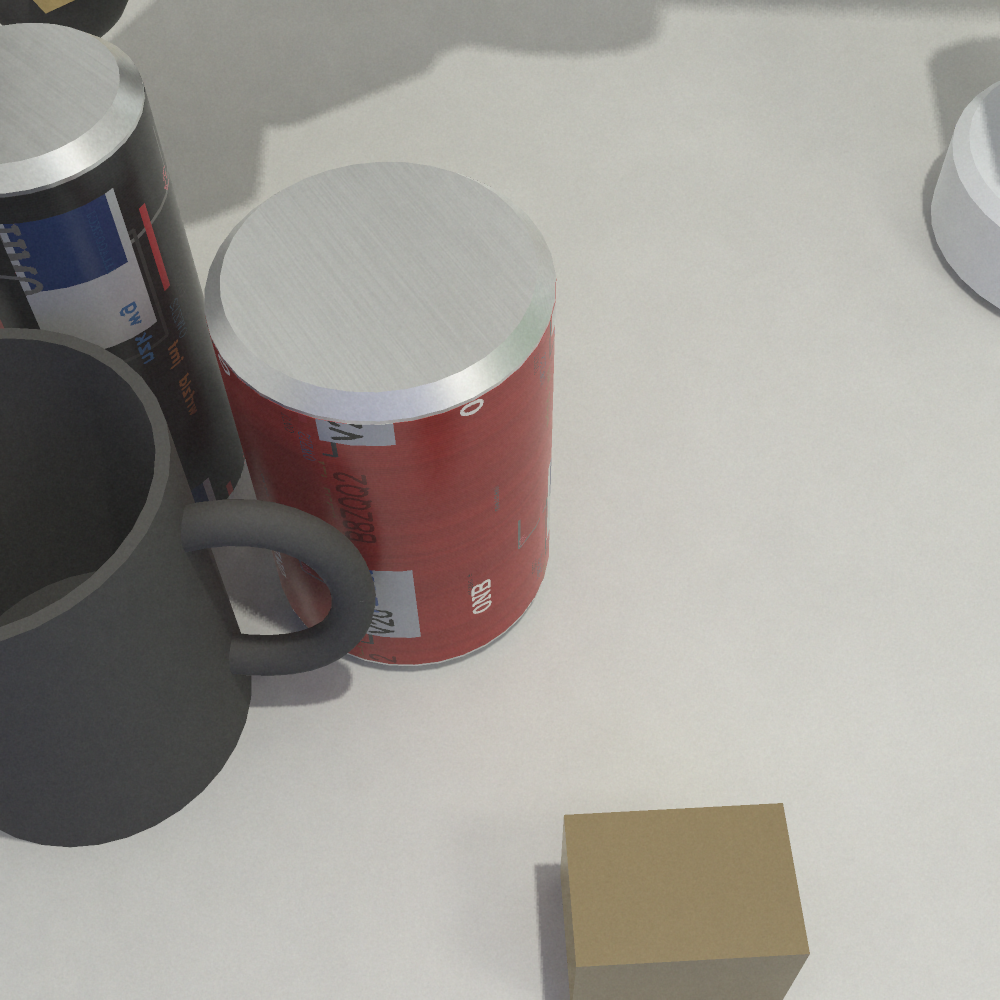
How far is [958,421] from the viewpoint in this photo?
39.5cm

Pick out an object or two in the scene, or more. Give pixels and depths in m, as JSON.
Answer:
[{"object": "can", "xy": [397, 393], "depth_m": 0.263}]

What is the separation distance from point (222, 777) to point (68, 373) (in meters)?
0.107

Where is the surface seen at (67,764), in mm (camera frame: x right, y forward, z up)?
(-93, 290, -57)

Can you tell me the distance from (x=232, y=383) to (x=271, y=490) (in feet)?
0.108

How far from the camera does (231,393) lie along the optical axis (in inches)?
11.15

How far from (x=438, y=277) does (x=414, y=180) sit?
0.030 m

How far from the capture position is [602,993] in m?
0.289

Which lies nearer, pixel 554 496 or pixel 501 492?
pixel 501 492

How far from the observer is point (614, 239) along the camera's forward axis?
0.439 meters

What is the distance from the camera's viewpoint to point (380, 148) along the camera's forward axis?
1.529 ft

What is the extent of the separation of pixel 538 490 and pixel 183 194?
0.670ft

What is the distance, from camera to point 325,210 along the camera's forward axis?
0.291 m

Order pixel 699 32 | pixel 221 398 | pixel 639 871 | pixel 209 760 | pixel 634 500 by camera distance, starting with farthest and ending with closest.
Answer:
pixel 699 32, pixel 634 500, pixel 221 398, pixel 209 760, pixel 639 871

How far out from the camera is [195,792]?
1.084ft

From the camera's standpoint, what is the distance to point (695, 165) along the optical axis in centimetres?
45.9

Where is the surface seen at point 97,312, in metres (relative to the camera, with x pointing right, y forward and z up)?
(-0.089, 0.299, 0.041)

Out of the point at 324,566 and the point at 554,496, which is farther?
the point at 554,496
